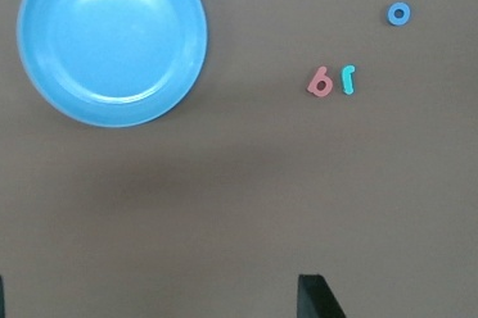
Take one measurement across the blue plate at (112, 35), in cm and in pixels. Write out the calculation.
Actual size ~ 19.7 cm
Edge pixels: (17, 33), (206, 33)
Apparent size = 206 - 17 = 189 px
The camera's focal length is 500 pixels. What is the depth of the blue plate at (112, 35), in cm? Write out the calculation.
Distance from the camera = focal length * actual size / apparent size = 500 * 19.7 / 189 = 52.1 cm
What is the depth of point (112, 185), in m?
0.583
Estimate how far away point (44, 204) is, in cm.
58.6
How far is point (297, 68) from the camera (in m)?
0.560
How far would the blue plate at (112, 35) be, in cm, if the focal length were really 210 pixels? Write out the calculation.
Distance from the camera = focal length * actual size / apparent size = 210 * 19.7 / 189 = 21.9 cm
